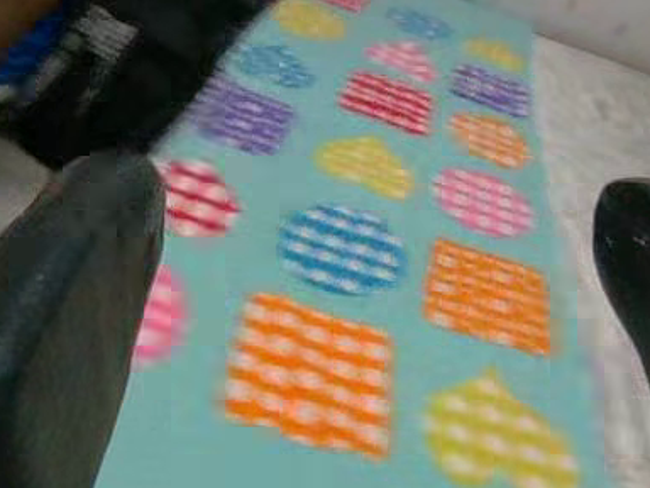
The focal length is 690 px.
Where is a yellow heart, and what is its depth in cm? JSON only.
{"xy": [361, 160], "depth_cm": 85.6}
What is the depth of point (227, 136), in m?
0.816
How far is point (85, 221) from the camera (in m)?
0.075
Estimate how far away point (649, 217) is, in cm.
8.7
